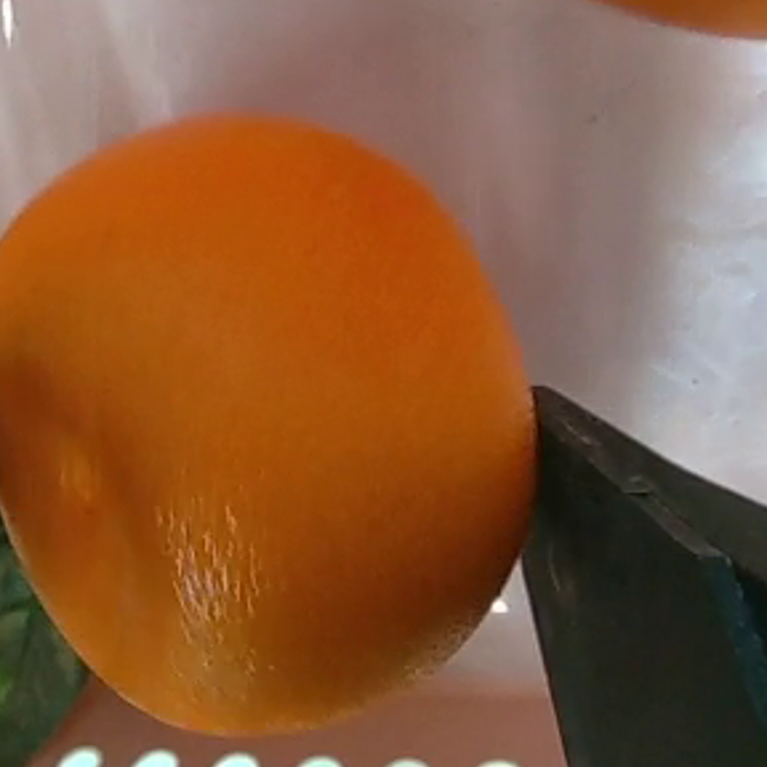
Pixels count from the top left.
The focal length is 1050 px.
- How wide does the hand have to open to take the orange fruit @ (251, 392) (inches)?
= 3
